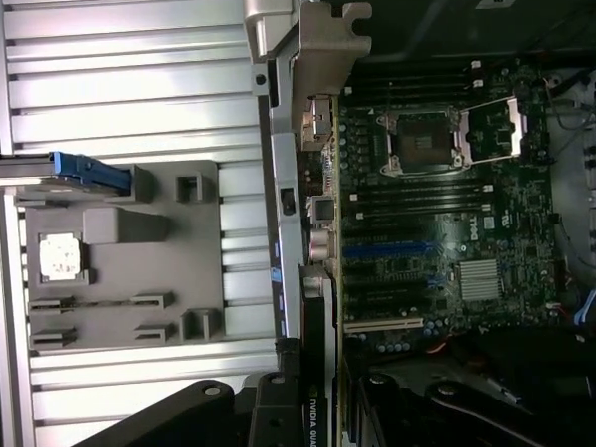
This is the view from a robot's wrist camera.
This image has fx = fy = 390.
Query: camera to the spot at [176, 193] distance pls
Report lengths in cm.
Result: 40.7
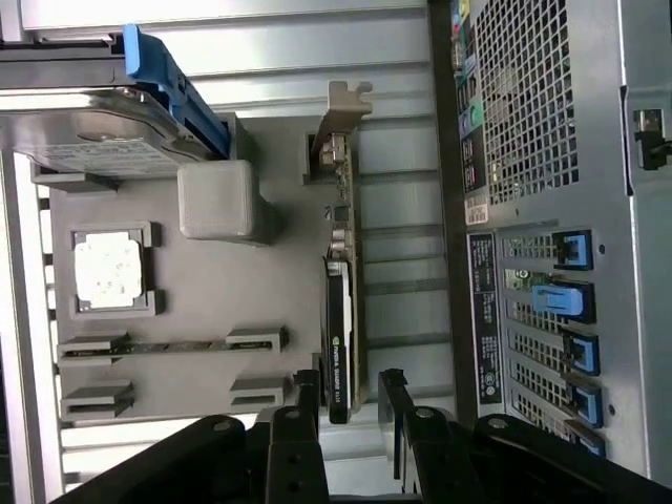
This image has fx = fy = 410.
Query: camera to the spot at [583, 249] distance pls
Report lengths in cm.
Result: 15.6
